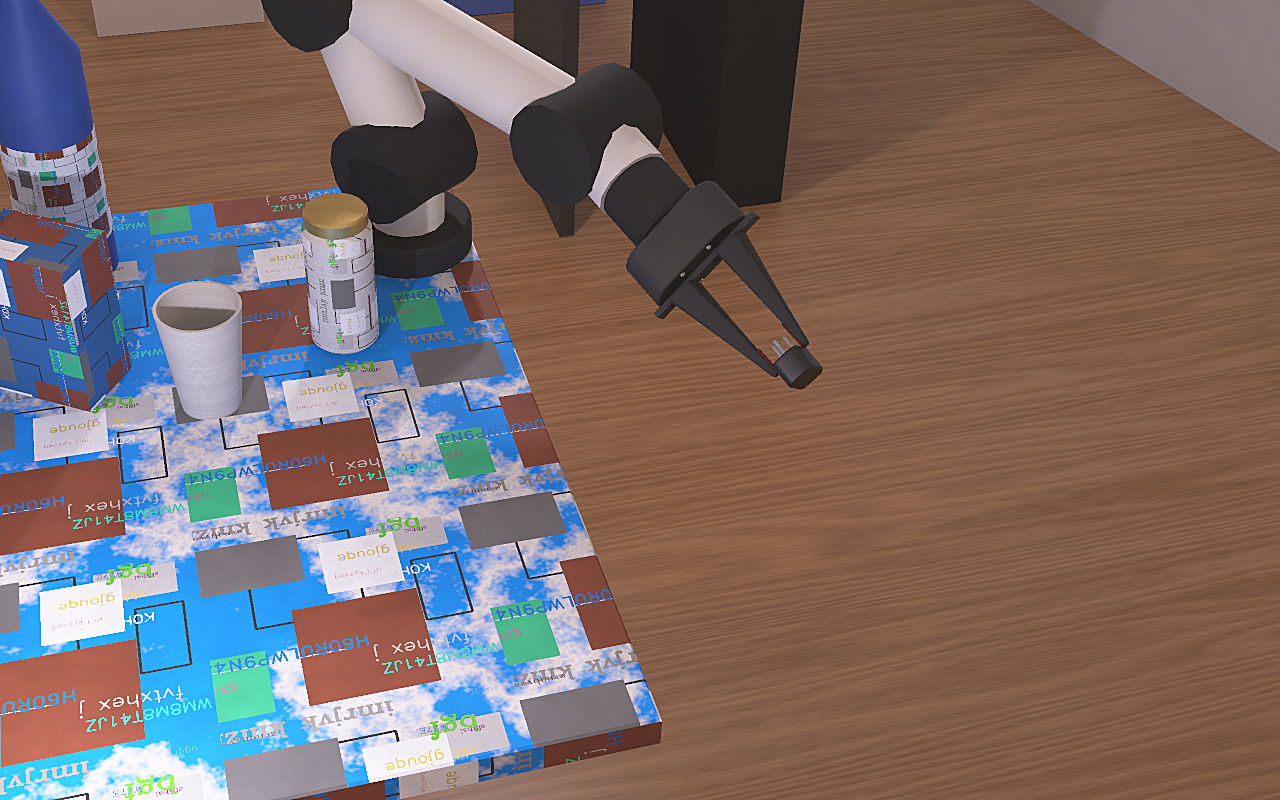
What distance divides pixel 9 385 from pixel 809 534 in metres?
1.550

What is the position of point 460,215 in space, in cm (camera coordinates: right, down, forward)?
(-18.3, -18.8, 169.3)

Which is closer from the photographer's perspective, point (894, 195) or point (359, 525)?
point (359, 525)

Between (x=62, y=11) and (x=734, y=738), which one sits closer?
(x=734, y=738)

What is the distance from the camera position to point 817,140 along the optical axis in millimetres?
3760

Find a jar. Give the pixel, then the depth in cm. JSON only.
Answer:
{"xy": [340, 273], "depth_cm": 149.9}

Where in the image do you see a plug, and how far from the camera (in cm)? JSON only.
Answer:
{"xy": [796, 365], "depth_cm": 142.4}

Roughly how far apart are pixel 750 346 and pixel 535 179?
10.36 inches

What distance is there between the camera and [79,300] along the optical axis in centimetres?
142.3

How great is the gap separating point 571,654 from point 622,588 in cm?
136.7

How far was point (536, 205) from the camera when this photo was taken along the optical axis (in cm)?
350.0

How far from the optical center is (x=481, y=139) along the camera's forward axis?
369.7cm

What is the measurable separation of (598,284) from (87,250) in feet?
6.287

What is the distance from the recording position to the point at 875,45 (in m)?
4.129

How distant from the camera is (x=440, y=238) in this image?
5.444ft

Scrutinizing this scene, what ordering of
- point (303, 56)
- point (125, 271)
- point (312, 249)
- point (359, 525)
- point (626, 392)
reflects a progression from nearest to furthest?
point (359, 525)
point (312, 249)
point (125, 271)
point (626, 392)
point (303, 56)

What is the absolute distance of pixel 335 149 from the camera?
5.307ft

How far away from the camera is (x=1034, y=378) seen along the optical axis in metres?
3.122

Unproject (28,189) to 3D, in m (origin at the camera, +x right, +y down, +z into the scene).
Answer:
(-0.572, -0.197, 1.551)
